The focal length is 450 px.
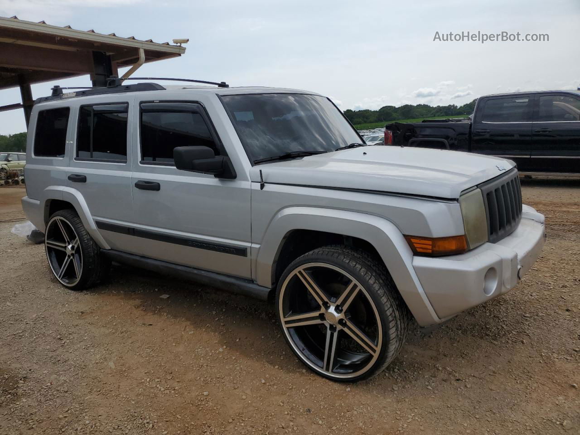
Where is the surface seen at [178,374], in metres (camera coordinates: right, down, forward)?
(-0.75, 1.05, 3.05)

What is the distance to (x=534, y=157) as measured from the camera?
29.2ft

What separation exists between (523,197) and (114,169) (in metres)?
6.79

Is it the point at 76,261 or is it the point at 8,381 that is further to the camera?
the point at 76,261

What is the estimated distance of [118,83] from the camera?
441cm

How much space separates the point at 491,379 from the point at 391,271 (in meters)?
1.00

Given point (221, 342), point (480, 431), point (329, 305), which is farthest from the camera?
point (221, 342)

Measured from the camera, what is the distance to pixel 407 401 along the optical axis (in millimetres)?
2660

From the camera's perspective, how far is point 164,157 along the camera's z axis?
3.65m

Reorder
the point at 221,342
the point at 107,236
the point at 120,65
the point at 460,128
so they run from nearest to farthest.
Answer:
the point at 221,342 → the point at 107,236 → the point at 460,128 → the point at 120,65

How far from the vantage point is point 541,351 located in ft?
10.1

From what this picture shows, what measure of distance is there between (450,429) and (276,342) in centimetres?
141

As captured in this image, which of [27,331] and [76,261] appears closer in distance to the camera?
[27,331]

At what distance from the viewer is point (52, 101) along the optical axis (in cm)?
479

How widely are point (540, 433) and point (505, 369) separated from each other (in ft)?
1.96

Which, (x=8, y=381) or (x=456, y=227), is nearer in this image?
(x=456, y=227)

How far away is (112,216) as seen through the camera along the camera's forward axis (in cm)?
411

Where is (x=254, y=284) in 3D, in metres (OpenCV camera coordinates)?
(-0.25, 0.48, 3.26)

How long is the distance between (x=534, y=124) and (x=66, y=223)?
27.7 feet

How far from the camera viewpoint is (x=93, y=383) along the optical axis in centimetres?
300

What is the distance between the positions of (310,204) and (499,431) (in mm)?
1603

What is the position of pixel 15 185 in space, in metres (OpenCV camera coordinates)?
(-10.25, -1.21, 16.95)

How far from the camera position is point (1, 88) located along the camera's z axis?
1498 cm
